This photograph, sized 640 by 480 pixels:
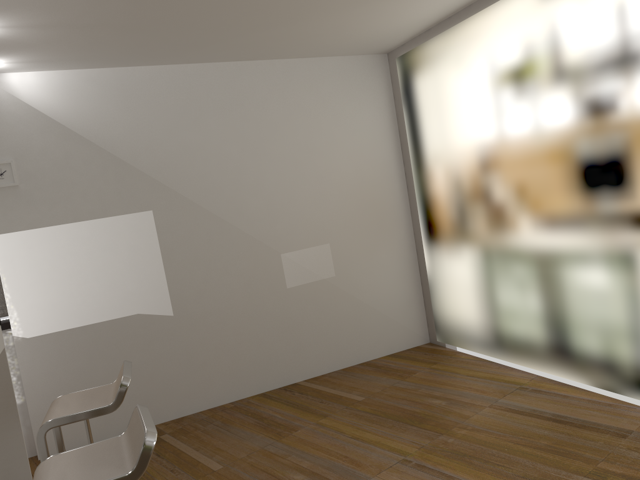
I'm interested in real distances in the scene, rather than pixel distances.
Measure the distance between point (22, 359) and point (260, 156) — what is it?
2.34 meters

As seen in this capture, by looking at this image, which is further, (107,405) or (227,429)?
(227,429)

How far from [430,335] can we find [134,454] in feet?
12.5

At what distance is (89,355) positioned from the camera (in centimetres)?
412

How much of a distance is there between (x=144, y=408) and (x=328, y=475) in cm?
138

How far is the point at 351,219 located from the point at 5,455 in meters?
3.12

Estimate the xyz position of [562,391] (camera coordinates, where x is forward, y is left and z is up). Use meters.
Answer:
(3.72, -1.63, -1.02)

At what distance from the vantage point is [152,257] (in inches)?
169

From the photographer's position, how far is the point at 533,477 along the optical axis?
2.76 meters

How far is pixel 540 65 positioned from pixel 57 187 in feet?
11.3

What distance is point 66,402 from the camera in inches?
108

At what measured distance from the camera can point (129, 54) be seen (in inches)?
154

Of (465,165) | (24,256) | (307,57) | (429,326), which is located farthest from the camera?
(429,326)

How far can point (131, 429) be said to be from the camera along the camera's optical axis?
2.12 m

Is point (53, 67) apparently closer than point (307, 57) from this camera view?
Yes

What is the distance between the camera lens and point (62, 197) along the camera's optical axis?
4.04 metres

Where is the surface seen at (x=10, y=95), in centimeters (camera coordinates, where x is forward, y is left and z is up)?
(391, 218, 102)

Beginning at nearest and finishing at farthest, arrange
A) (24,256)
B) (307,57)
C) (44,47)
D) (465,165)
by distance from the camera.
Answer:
(44,47) < (24,256) < (465,165) < (307,57)

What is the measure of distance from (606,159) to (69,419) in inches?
125

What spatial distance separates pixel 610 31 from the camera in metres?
3.06

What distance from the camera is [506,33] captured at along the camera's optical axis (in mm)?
3749

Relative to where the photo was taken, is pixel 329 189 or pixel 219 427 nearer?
pixel 219 427

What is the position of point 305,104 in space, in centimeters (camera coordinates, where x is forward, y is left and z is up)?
(480, 12, 117)
